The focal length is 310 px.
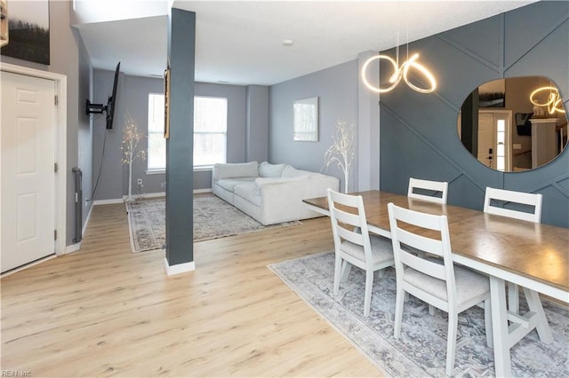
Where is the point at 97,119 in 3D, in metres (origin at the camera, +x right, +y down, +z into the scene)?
(-3.74, -1.39, 6.19)

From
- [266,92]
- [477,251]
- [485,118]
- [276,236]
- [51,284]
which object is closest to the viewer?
[477,251]

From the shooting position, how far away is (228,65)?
559 cm

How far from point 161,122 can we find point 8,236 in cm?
453

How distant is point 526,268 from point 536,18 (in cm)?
280

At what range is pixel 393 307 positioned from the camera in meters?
2.52

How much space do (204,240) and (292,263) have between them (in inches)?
55.5

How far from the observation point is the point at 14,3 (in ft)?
9.23

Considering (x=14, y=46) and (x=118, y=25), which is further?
(x=118, y=25)

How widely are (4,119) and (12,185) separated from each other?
2.11 ft

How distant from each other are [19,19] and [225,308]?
3230 millimetres

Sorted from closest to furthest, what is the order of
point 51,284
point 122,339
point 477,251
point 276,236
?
point 477,251
point 122,339
point 51,284
point 276,236

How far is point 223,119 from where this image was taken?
7875mm

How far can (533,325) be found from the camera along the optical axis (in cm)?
201

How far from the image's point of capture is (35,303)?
2.54 m

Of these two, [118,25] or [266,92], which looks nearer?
[118,25]

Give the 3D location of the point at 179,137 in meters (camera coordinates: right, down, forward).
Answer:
(-1.05, -0.52, 3.08)

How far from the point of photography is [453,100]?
3730mm

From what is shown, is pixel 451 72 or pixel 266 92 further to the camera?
pixel 266 92

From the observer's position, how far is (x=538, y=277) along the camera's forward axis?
1.39 metres

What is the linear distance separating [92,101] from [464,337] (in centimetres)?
675

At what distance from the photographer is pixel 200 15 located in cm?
328

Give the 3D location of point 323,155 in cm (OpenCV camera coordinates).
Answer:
(75, -64, 599)
